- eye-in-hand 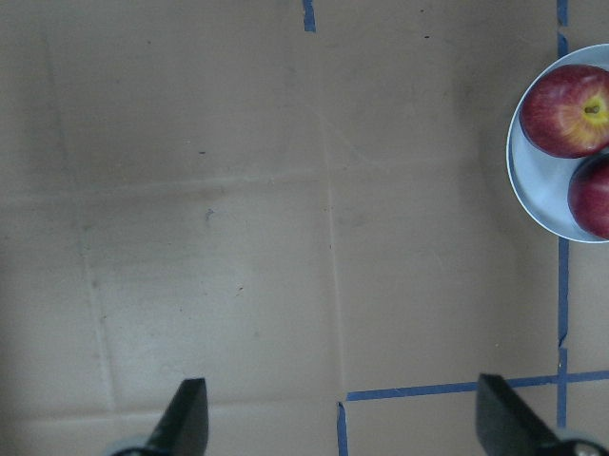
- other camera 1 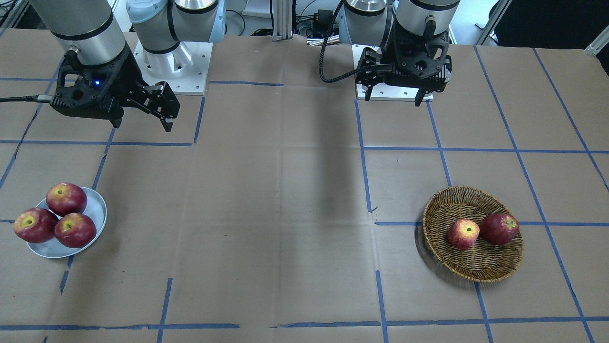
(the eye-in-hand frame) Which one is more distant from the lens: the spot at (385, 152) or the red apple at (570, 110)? spot at (385, 152)
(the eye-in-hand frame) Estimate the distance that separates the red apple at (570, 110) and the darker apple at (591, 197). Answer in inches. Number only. 3.4
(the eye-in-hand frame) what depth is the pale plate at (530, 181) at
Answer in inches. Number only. 17.0
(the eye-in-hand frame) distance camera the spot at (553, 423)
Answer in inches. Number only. 18.9
